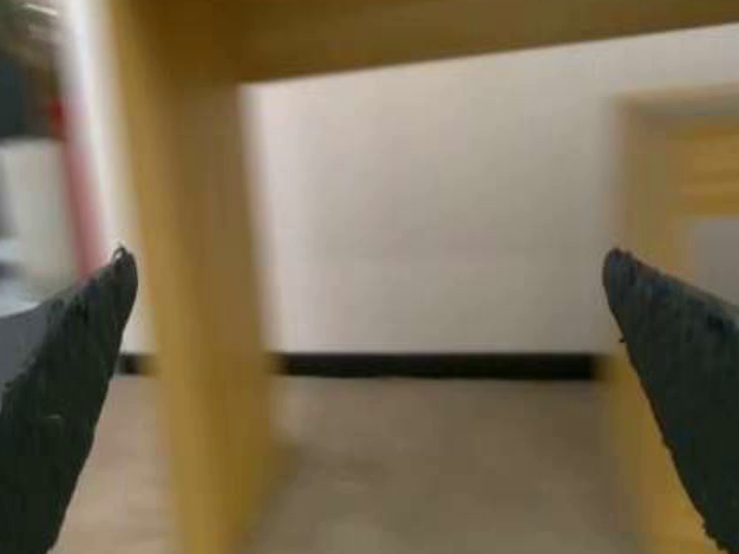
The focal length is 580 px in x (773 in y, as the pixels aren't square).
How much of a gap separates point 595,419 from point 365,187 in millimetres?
598

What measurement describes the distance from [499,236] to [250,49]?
60.9cm

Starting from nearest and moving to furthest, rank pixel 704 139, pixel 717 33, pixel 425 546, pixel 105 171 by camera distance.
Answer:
pixel 704 139 < pixel 425 546 < pixel 717 33 < pixel 105 171

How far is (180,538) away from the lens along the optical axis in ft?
2.580

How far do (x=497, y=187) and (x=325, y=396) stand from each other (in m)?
0.522

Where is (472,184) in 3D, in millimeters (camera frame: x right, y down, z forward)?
(221, -150, 1246)

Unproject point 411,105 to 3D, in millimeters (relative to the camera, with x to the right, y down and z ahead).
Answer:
(88, -279, 1240)

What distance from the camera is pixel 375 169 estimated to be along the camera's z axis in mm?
1280

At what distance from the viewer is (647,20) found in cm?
86.1

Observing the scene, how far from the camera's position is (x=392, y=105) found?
1.247m

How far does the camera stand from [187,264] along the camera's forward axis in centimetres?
79.5

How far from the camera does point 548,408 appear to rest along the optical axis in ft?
3.889

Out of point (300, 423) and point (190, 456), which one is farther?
point (300, 423)

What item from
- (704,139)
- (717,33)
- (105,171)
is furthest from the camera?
(105,171)

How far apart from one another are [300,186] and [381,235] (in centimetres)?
21.0

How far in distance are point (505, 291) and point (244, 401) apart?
607 mm

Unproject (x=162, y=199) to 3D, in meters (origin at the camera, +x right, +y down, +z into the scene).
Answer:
(-0.274, -0.077, 0.728)

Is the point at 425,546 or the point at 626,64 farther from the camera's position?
the point at 626,64

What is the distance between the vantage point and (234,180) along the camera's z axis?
0.968 m

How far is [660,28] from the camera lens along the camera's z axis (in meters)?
0.867

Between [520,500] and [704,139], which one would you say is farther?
[520,500]

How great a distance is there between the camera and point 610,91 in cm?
116.1

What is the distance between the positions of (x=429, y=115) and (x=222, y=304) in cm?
57.3
